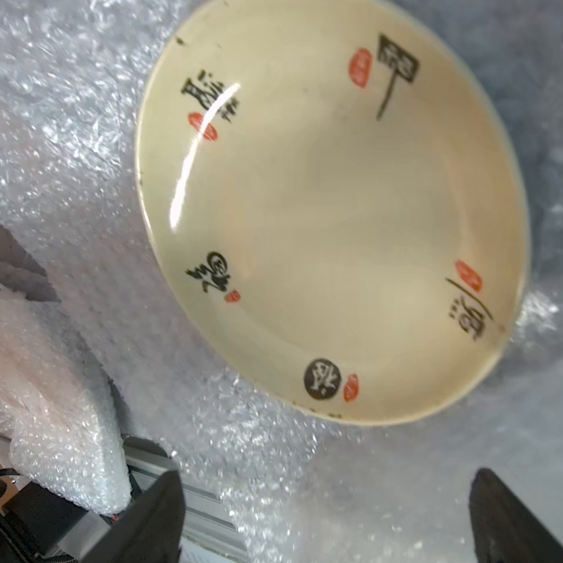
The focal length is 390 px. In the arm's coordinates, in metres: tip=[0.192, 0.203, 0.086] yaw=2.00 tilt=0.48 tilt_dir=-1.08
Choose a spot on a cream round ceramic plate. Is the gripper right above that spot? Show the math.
Cream round ceramic plate: pixel (332, 185)
Where the gripper would land: (411, 337)
Gap right in the image: about -0.033 m
Gap up in the image: about 0.050 m
Image right, in the arm's axes = (cos(yaw), sin(yaw)) = (cos(2.00), sin(2.00)) = (-0.416, 0.909)
Image up, in the arm's axes = (-sin(yaw), cos(yaw)) = (-0.909, -0.416)
Move = gap right * image right + gap up * image up = -0.033 * (-0.416, 0.909) + 0.050 * (-0.909, -0.416) = (-0.032, -0.051) m
New position = tip + move = (0.192, 0.203) + (-0.032, -0.051) = (0.160, 0.152) m
Length of the move = sqrt((-0.032)^2 + (-0.051)^2) = 0.060 m
Lined up (within 0.02 m)? 0.060 >= 0.02, so no
